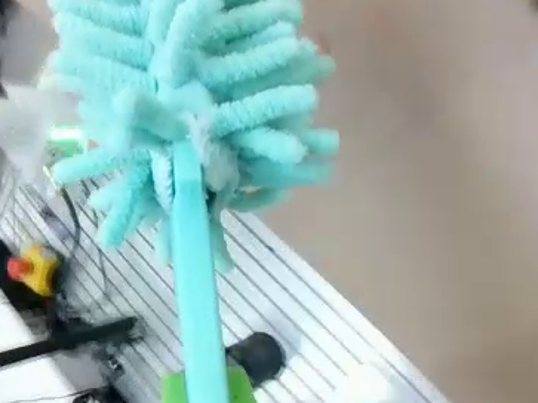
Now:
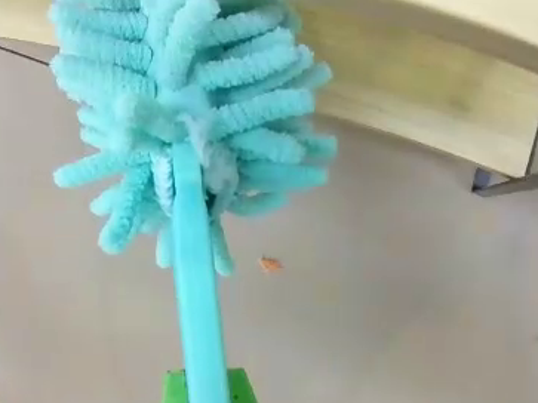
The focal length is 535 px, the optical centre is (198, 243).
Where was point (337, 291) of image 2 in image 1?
[417, 46]
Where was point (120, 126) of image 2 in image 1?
moved
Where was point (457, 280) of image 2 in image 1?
[506, 63]
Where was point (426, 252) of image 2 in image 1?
[488, 36]
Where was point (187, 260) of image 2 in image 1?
moved
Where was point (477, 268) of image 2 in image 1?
[523, 59]
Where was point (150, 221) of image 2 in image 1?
moved
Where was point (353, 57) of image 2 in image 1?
out of view
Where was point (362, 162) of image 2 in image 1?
out of view
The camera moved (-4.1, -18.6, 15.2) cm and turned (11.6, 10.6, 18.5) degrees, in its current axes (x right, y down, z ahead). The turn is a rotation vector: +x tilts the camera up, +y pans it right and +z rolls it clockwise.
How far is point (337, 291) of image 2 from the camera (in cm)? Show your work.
Same point in image 1: (417, 46)
Lens distortion: too large to triangulate
Depth by eye ~ 42.3 cm
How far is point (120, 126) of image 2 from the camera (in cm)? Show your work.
Same point in image 1: it moved, so can't triangulate
Depth by eye ~ 15.8 cm
